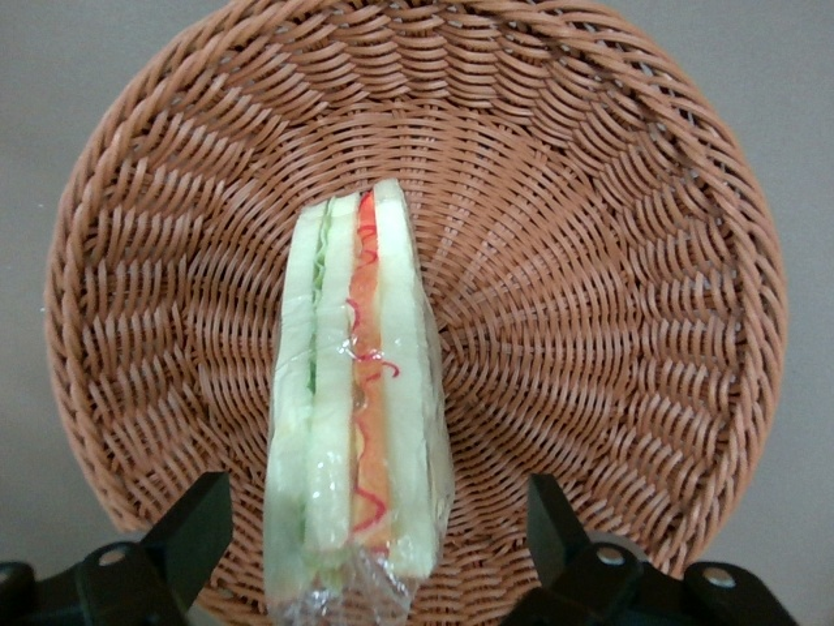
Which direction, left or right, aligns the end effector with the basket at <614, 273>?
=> Right.
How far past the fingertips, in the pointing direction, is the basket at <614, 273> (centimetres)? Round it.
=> 8 centimetres.
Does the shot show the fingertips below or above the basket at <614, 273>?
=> Below.
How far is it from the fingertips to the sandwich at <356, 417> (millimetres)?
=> 27 millimetres.
